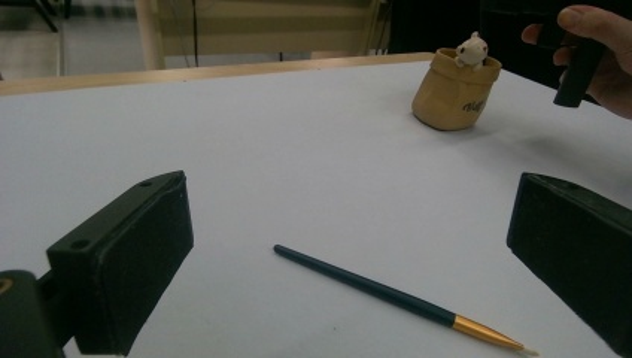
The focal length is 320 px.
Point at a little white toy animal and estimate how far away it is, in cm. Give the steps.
Pixel: (473, 51)
Edge pixels: (463, 43), (482, 65)
Span in pixels = sqrt((482 - 463)^2 + (65 - 43)^2) = 29 px
Actual span ≈ 3.1 cm
Distance = focal length * actual span / span in pixels = 320 * 3.1 / 29 = 34.2 cm
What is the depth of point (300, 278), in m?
0.191
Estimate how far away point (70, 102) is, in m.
0.316
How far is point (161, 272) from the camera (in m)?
0.076
